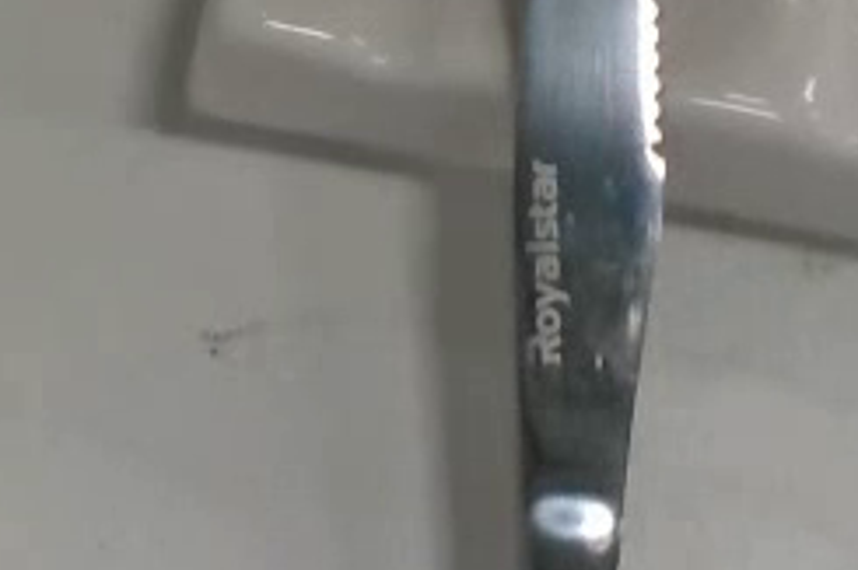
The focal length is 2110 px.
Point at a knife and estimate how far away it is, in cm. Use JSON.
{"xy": [593, 176], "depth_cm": 24.9}
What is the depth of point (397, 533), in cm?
25.1
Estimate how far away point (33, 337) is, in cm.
25.2
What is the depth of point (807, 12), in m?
0.258
